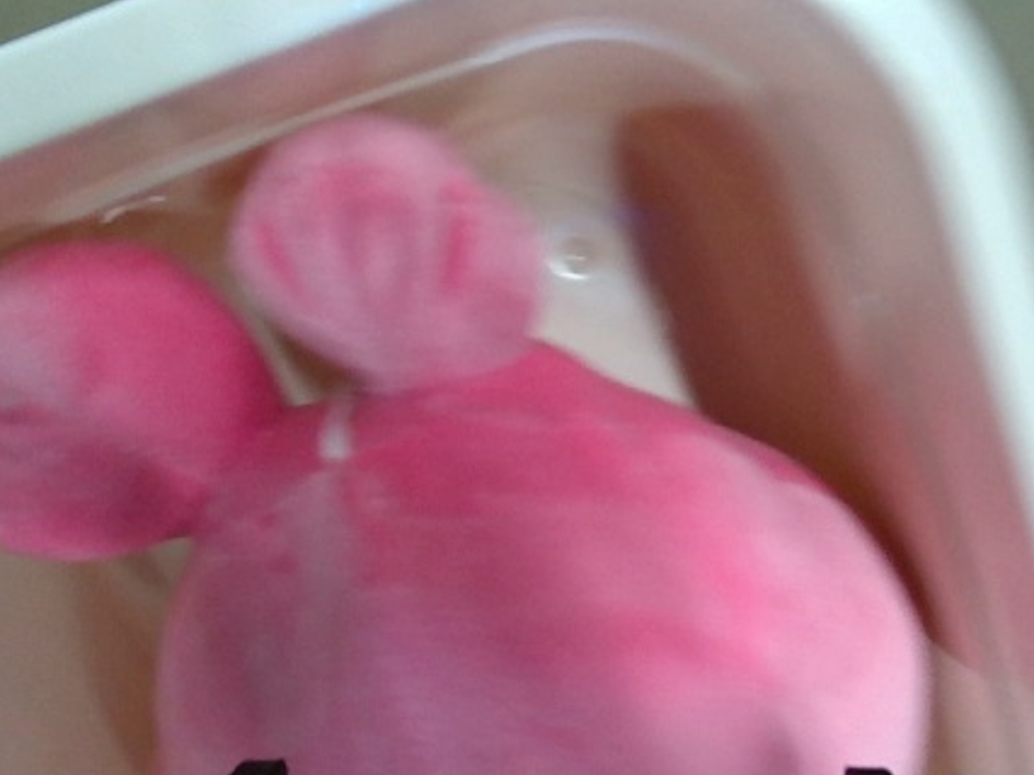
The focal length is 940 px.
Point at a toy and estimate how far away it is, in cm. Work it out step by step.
Pixel: (565, 650)
Endpoints: (160, 761), (752, 442)
Size in pixels = sqrt((752 - 160)^2 + (761 - 442)^2) = 672 px
Actual size: about 13.0 cm
Distance from the camera = focal length * actual size / size in pixels = 940 * 13.0 / 672 = 18.2 cm
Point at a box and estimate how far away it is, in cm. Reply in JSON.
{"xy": [710, 47], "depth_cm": 20.3}
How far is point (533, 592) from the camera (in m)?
0.169
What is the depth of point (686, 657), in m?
0.172
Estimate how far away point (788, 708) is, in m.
0.179
